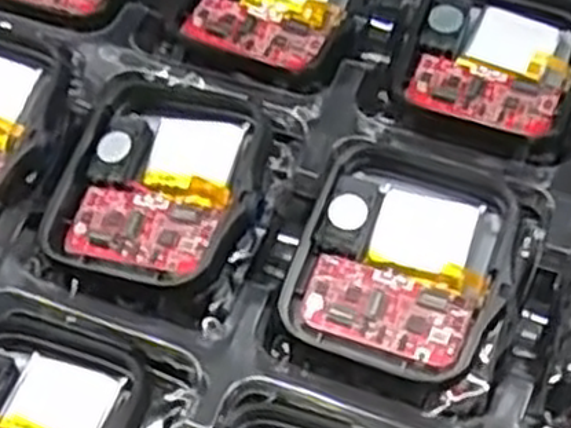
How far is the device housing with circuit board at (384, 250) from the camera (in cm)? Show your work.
Opposite edges: (451, 160), (373, 370)
True size ≈ 4.2 cm
Apparent size = √((451 − 373)² + (370 − 160)²) = 224 px
Focal length ≈ 950 px
Depth = focal length × true size ÷ apparent size = 950 × 4.2 ÷ 224 = 17.8 cm
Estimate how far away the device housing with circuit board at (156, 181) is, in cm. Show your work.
Opposite edges: (184, 84), (128, 282)
True size ≈ 4.0 cm
Apparent size = √((184 − 128)² + (282 − 84)²) = 206 px
Depth = focal length × true size ÷ apparent size = 950 × 4.0 ÷ 206 = 18.4 cm
